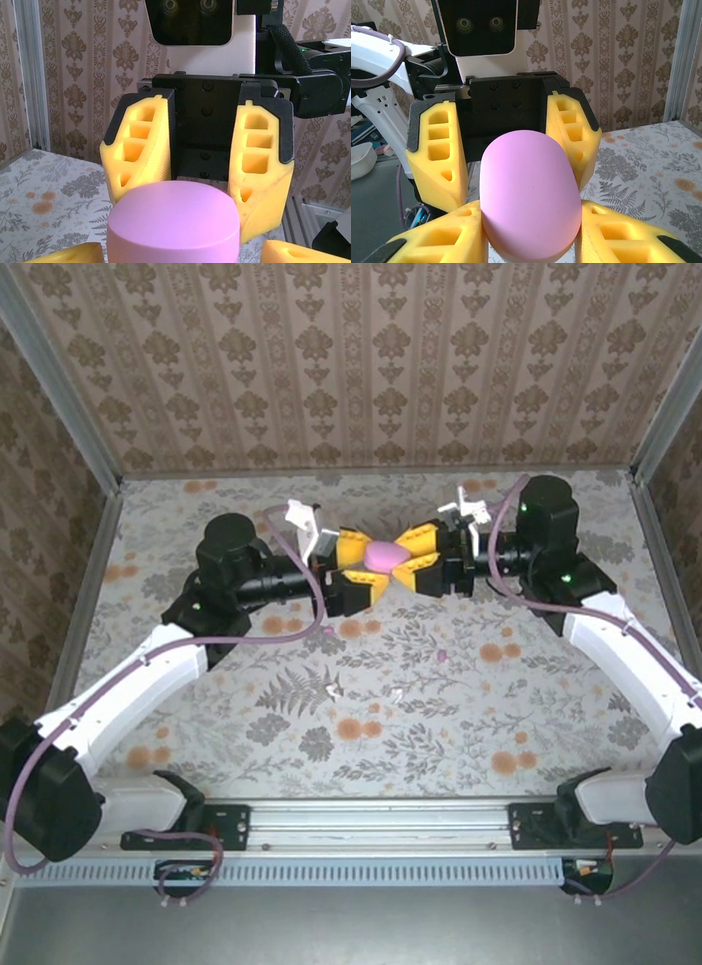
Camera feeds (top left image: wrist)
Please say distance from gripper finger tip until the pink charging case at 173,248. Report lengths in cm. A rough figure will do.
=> roughly 3 centimeters
